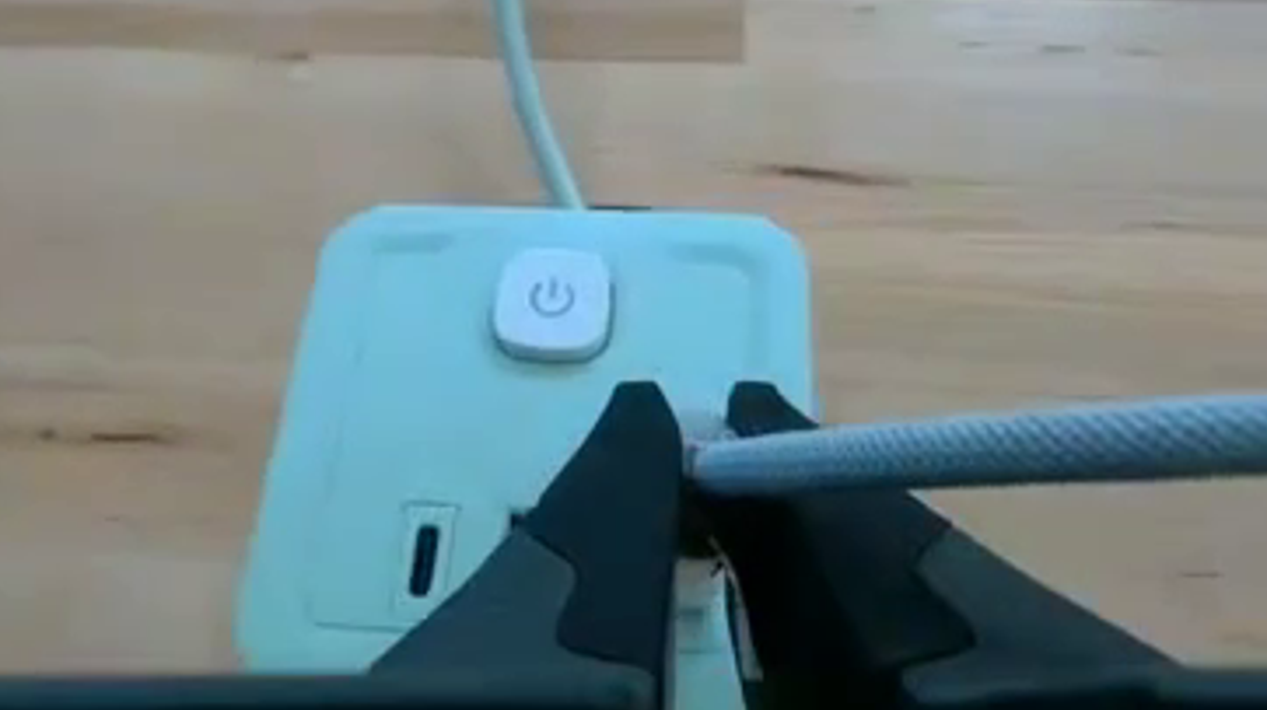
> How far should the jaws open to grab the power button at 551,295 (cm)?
Edge to edge, the power button at 551,295 spans 1.5 cm.
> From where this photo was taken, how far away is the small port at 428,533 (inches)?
The small port at 428,533 has a depth from the camera of 5.2 in.
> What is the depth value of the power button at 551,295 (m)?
Along the camera's viewing axis, the power button at 551,295 is 0.145 m out.
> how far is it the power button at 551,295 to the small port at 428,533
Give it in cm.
Taking depth into account, the power button at 551,295 and the small port at 428,533 are 3.3 cm apart.
